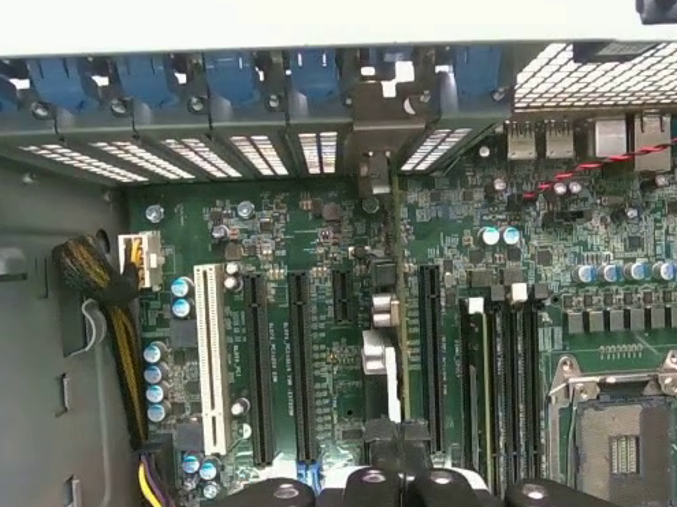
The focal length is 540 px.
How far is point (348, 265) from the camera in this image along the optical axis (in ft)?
0.842

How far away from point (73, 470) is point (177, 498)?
62mm

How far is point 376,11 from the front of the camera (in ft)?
0.347

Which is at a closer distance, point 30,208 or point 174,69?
point 174,69

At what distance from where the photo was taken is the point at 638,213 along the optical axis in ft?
0.841

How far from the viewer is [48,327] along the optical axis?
0.628ft

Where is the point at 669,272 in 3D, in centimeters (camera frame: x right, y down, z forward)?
(16.0, 0.9, 25.0)

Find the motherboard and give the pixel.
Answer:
(479, 293)

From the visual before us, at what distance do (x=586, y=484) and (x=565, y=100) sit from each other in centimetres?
18.4

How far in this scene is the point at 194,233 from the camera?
0.256 m

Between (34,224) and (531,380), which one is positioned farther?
(531,380)

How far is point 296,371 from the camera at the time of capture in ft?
0.835

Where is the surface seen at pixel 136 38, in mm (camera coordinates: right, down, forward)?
(-38, -41, 105)

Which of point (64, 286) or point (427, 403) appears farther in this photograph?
point (427, 403)

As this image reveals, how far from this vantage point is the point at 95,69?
0.459 feet

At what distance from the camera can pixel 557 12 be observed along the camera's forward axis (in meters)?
0.106

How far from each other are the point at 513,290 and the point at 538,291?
0.011m

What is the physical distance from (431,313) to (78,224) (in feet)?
0.512
